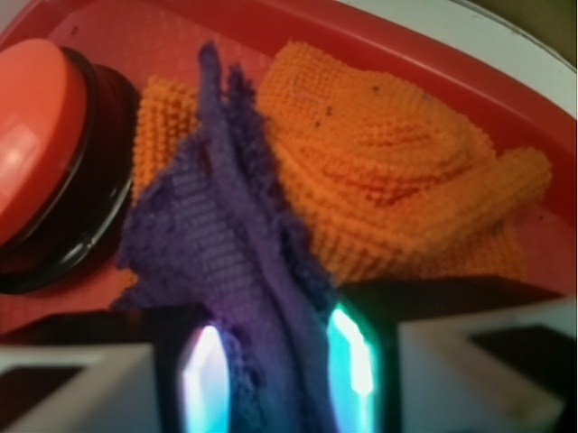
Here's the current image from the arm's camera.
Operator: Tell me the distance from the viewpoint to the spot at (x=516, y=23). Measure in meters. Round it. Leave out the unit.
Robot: 0.09
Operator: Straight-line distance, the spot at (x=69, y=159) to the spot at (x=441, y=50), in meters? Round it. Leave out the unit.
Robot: 0.10
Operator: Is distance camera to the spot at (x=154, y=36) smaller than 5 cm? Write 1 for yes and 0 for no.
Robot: 0
